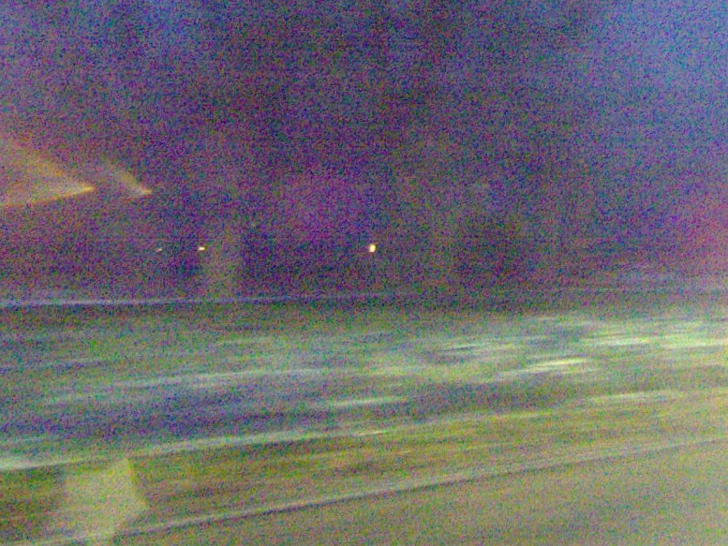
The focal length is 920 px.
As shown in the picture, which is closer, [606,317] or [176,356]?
[176,356]

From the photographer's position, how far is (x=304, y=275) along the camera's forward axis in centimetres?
2311

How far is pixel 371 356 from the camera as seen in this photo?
28.9ft

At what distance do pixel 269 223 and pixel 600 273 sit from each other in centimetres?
1028

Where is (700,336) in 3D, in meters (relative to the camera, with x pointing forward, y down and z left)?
(9.37, 0.68, -3.54)

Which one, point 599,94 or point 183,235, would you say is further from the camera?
point 599,94

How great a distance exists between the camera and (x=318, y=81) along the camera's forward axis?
1369cm

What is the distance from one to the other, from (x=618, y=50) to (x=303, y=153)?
9.52 meters

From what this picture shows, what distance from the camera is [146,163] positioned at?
1098 inches

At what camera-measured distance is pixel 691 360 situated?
7.78 m

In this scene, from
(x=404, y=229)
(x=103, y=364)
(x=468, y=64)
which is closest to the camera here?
(x=103, y=364)

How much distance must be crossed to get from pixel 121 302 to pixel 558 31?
926 cm

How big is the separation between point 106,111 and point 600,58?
14.6 meters

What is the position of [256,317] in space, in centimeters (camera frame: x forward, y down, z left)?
(1204, 50, 126)

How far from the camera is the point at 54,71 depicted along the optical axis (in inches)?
1115

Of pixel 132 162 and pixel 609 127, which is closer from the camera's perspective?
pixel 609 127

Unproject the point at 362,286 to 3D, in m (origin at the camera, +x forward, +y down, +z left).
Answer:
(19.05, 0.25, -0.02)

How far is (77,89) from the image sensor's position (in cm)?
2820

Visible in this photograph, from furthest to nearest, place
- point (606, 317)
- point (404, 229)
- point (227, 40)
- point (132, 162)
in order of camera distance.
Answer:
point (132, 162), point (404, 229), point (227, 40), point (606, 317)

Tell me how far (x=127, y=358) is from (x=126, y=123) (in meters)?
19.9

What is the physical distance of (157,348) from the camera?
9543 millimetres

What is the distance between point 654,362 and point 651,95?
13.2 meters

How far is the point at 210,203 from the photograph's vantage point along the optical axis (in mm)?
13559
